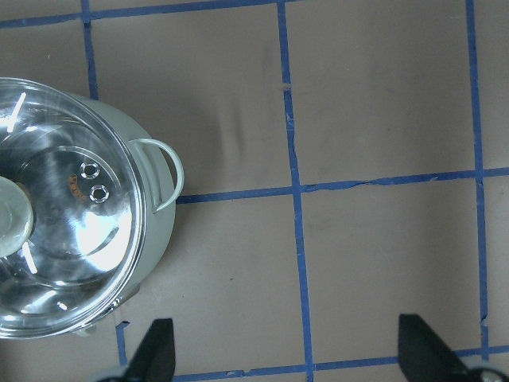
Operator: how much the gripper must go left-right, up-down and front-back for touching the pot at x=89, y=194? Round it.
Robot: Left 21 centimeters / up 2 centimeters / forward 28 centimeters
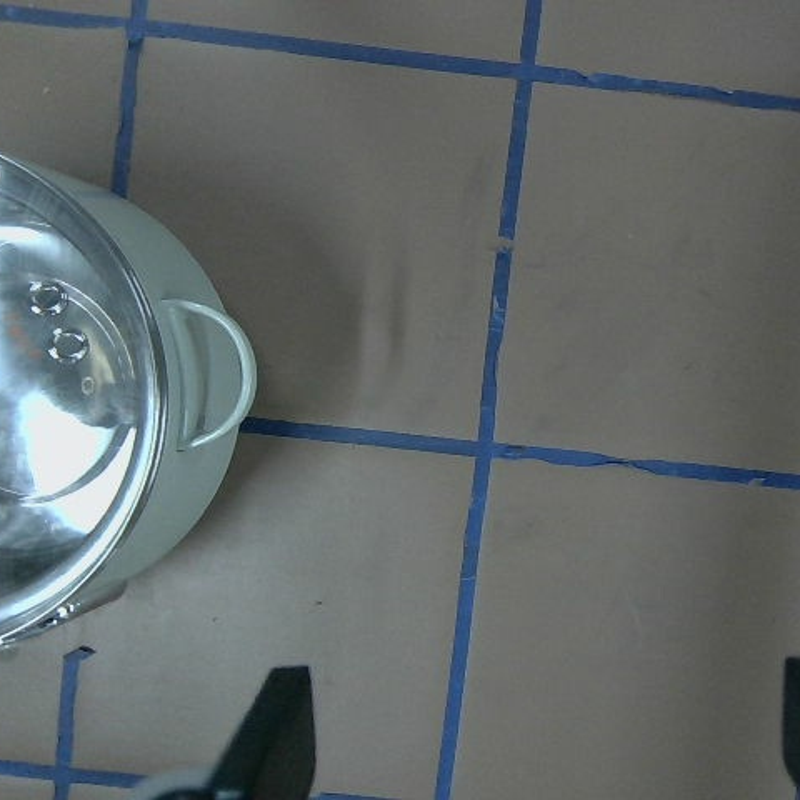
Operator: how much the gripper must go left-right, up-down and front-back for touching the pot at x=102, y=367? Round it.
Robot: Left 23 centimeters / up 4 centimeters / forward 29 centimeters
